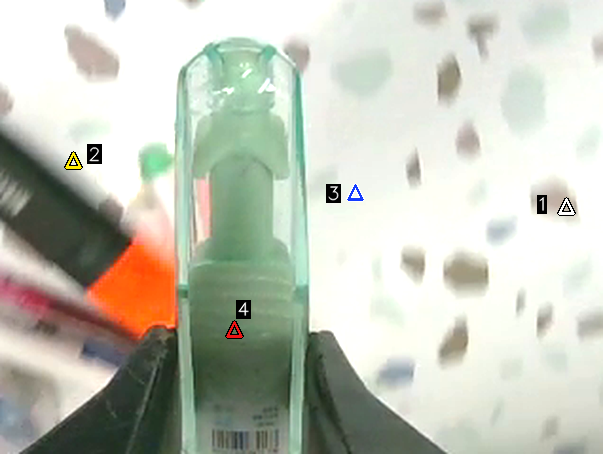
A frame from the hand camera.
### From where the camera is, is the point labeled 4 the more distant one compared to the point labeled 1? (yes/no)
No.

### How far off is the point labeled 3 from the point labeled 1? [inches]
~3.1 inches

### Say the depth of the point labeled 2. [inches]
It's roughly 9.8 inches from the lens.

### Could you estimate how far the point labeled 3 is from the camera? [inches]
That's 10.4 inches.

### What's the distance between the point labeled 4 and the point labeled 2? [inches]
5.6 inches

